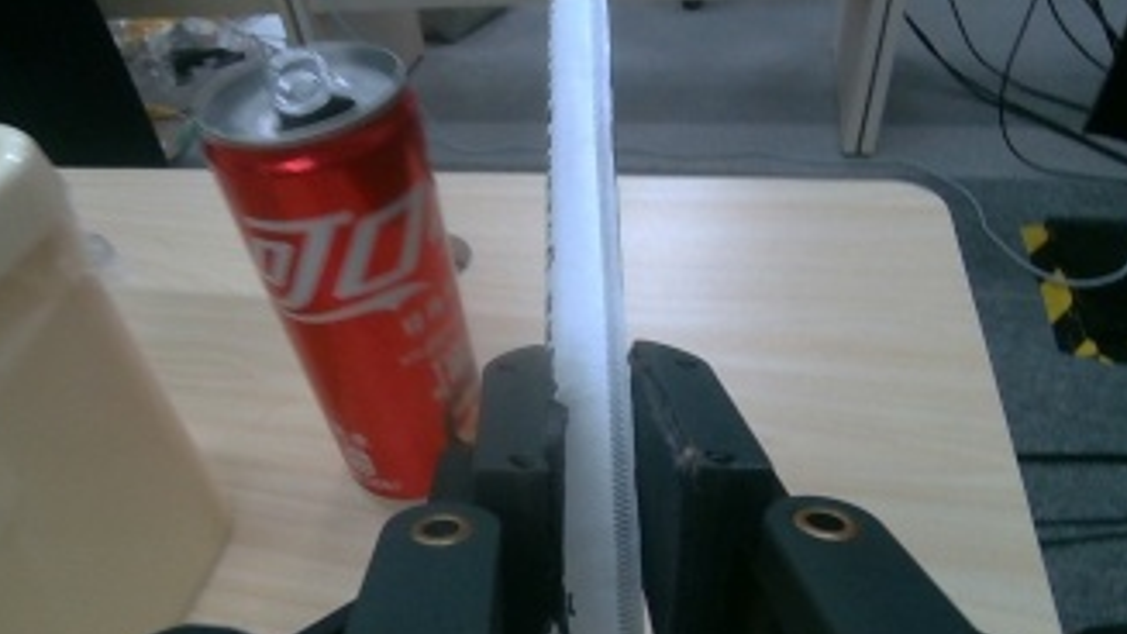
Query: What's the distance from my viewpoint to the long white strip? A rough figure will do.
Result: 0.10 metres
Query: What's the distance from my viewpoint to the red drink can? A rough figure will do.
Result: 0.20 metres
Query: Quick check: width of the red drink can? A rough figure will do.
Result: 0.05 metres
Query: Between the red drink can seen at (342,267) and the long white strip seen at (587,349), what's the distance? A rough figure will do.
Result: 0.11 metres
Query: How long is the red drink can, measured along its longest visible side? A rough figure will do.
Result: 0.12 metres
